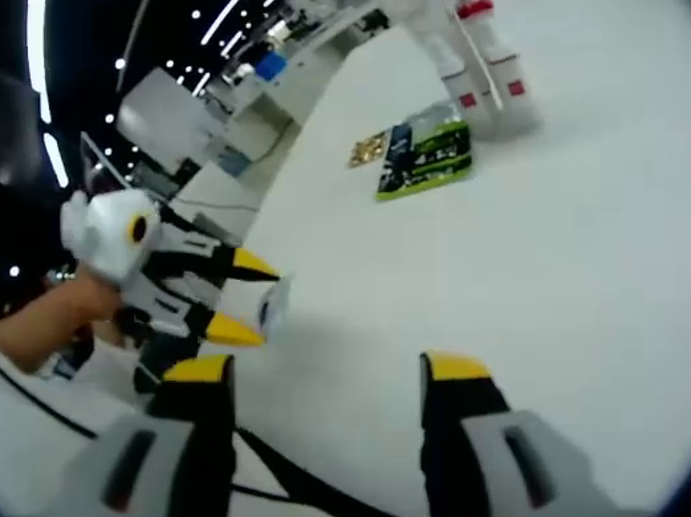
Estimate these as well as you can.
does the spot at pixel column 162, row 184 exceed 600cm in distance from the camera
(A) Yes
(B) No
(B) No
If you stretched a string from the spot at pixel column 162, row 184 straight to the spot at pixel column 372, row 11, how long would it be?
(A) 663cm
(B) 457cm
(B) 457cm
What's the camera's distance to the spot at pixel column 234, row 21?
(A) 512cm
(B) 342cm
(B) 342cm
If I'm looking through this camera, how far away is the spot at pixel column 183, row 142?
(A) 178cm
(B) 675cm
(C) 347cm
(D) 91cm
(C) 347cm
